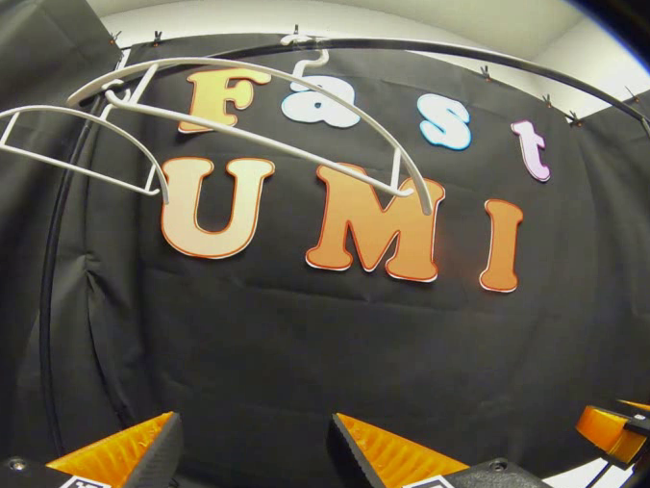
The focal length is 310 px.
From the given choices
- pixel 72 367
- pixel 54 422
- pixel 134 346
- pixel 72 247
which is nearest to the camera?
pixel 54 422

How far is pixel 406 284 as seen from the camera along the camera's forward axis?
77.4cm

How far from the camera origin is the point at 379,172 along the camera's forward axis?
782 mm

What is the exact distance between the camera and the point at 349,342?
2.431 feet

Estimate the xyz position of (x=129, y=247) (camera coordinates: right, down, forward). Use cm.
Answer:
(-56.4, 0.1, 76.5)

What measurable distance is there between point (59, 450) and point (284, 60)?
124.3 cm

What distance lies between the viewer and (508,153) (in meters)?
0.836

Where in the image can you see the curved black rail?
(512, 60)

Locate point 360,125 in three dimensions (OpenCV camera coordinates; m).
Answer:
(0.112, -0.378, 0.811)

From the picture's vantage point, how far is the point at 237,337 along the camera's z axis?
72.7 centimetres

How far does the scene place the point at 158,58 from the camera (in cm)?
83.9

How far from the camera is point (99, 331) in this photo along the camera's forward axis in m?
0.658

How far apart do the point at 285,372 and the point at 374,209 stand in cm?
53.2

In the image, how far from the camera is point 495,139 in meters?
0.855

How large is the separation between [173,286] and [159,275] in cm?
5.8

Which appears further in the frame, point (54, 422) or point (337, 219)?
point (337, 219)

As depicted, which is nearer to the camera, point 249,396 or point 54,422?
point 54,422

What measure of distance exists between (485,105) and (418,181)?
35.20 inches
